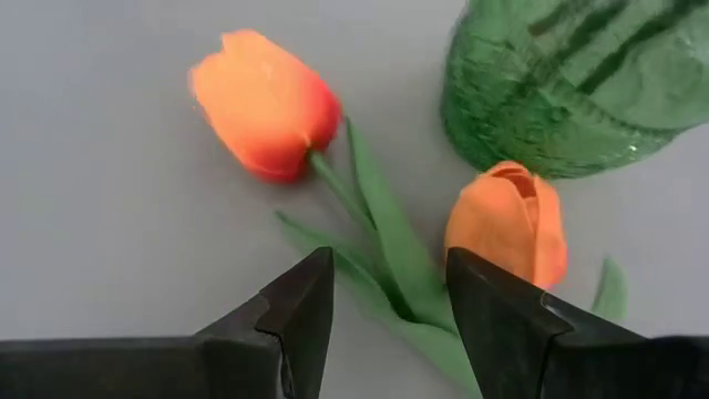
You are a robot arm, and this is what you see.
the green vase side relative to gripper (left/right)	Right.
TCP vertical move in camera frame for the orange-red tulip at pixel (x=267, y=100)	Up.
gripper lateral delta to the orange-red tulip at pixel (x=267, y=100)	4 centimeters left.
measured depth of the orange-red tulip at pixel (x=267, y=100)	11 centimeters.
